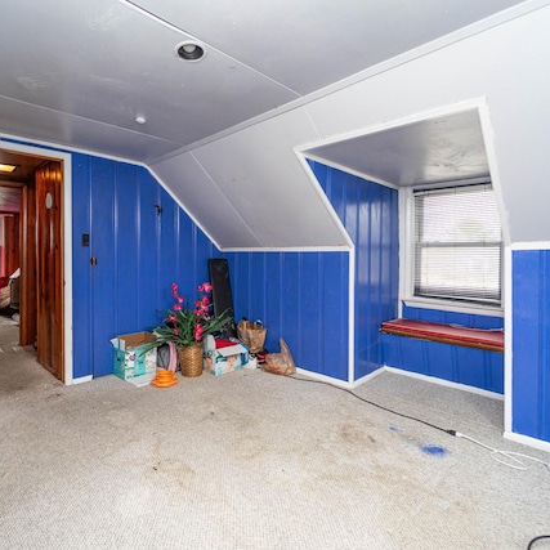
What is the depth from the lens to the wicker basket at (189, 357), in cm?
352.2
